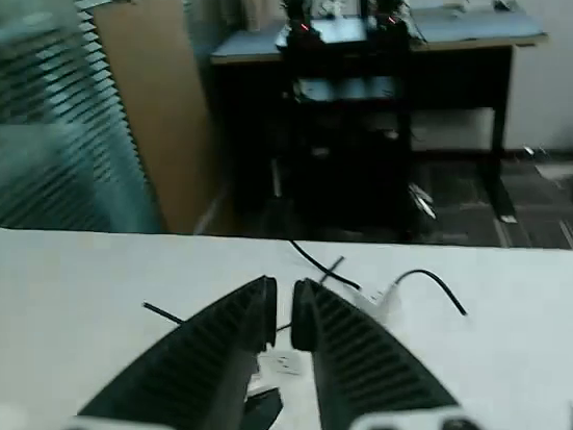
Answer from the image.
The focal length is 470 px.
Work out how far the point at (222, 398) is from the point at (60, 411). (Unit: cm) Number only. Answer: 43.4
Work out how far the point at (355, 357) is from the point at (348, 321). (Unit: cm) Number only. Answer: 1.2
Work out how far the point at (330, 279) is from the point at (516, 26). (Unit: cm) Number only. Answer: 132.4
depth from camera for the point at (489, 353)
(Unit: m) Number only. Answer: 0.444
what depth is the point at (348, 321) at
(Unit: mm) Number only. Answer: 107
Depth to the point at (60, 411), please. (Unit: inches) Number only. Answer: 17.6
